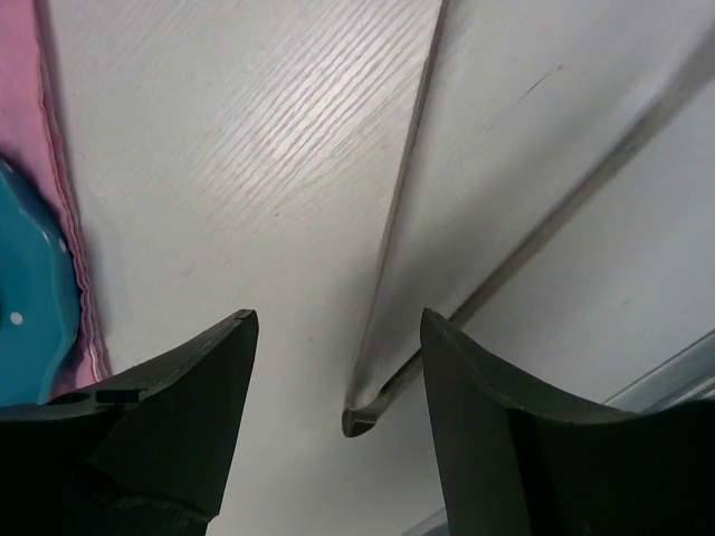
The point at (491, 178) — depth?
214 mm
Work out how far the point at (307, 373) is from the camera's viewpoint.
251 mm
how far past the point at (621, 226) is the point at (407, 459), depth-wise
46 mm
